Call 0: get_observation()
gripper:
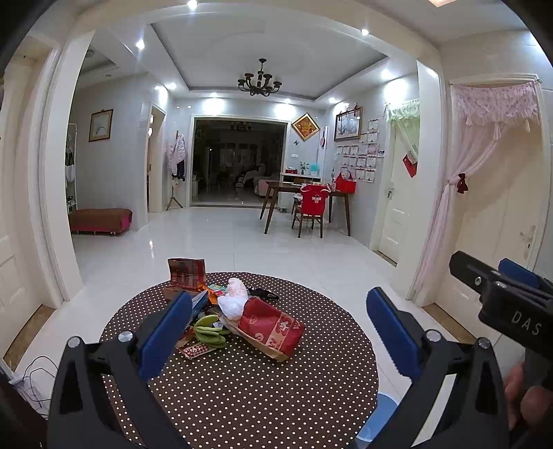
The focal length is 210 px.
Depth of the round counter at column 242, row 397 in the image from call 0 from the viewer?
0.8 ft

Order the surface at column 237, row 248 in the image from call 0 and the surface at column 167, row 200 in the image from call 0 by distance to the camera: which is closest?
the surface at column 237, row 248 in the image from call 0

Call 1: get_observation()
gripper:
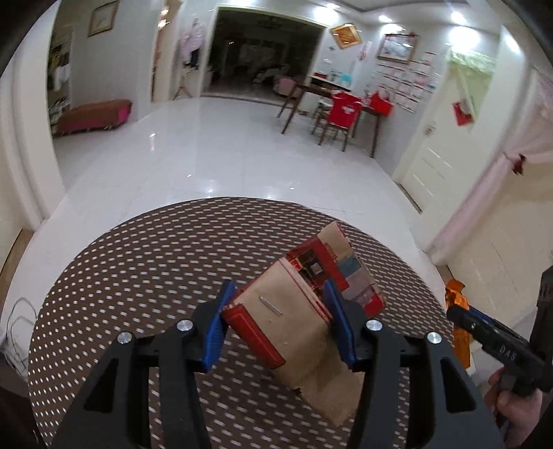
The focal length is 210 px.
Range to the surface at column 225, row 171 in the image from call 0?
17.0 ft

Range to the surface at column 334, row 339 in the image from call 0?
1.3 ft

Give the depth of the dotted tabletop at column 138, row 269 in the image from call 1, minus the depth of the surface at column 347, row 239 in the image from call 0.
-10.1 ft

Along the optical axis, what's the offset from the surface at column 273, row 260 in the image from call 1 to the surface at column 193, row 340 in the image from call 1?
-0.6 ft

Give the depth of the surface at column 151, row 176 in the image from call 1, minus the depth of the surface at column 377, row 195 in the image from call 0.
-4.5 ft

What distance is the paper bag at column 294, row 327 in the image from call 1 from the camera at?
0.3 ft

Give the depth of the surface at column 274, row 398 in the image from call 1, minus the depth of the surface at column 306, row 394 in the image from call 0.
-0.4 ft

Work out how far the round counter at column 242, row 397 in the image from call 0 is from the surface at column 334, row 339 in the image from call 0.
0.8 ft

